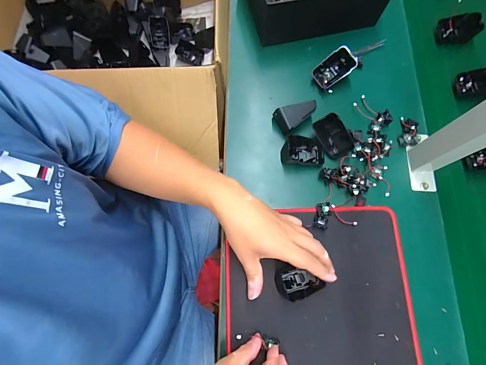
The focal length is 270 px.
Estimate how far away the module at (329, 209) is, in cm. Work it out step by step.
Edges: (314, 226), (356, 221)
Real size ~ 6.7 cm
Size in pixels = sqrt((356 - 314)**2 + (226 - 221)**2) = 42 px
Distance = focal length * real size / size in pixels = 270 * 6.7 / 42 = 43.1 cm
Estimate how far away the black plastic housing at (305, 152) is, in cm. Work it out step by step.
Edges: (280, 152), (323, 152)
Real size ~ 7.2 cm
Size in pixels = 323 - 280 = 43 px
Distance = focal length * real size / size in pixels = 270 * 7.2 / 43 = 45.2 cm
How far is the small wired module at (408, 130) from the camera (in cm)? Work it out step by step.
Edges: (403, 116), (403, 147)
Real size ~ 5.3 cm
Size in pixels = 147 - 116 = 31 px
Distance = focal length * real size / size in pixels = 270 * 5.3 / 31 = 46.2 cm
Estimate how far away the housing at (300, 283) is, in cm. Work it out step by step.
Edges: (276, 285), (325, 285)
Real size ~ 7.2 cm
Size in pixels = 325 - 276 = 49 px
Distance = focal length * real size / size in pixels = 270 * 7.2 / 49 = 39.7 cm
